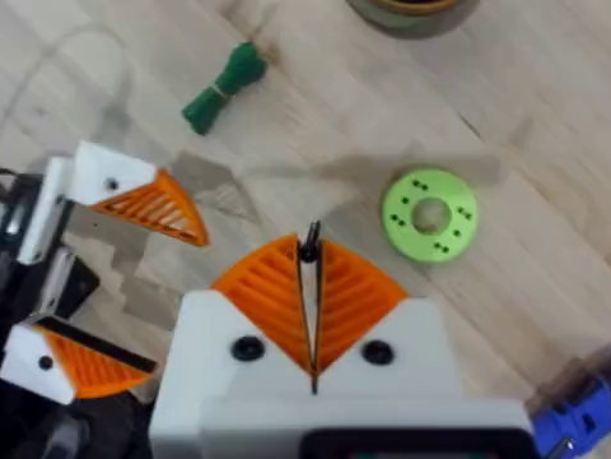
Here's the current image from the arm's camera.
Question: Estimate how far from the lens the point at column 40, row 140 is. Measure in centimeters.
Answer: 48.0 centimeters

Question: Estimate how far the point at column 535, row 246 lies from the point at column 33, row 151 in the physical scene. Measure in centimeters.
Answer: 51.9 centimeters

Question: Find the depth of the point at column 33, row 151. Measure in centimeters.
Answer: 48.2 centimeters

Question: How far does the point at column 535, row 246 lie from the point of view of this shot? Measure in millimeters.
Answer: 458 millimeters

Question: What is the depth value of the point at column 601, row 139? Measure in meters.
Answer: 0.442 meters

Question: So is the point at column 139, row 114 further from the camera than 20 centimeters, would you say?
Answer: yep

